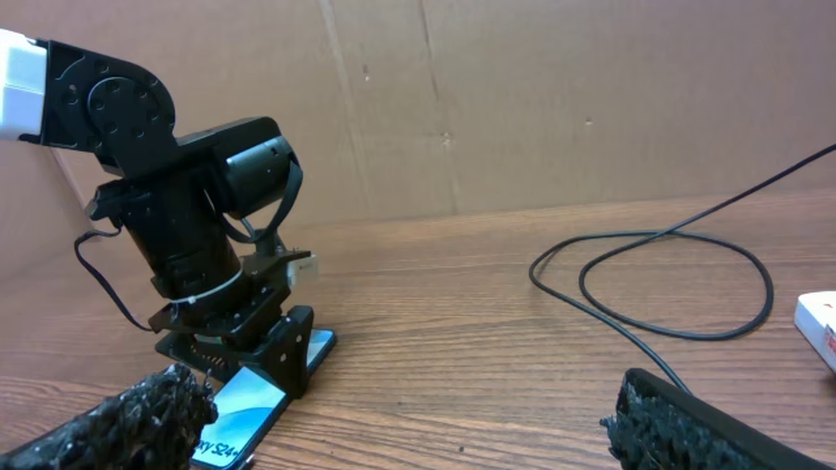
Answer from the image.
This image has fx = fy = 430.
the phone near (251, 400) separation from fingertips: 321 millimeters
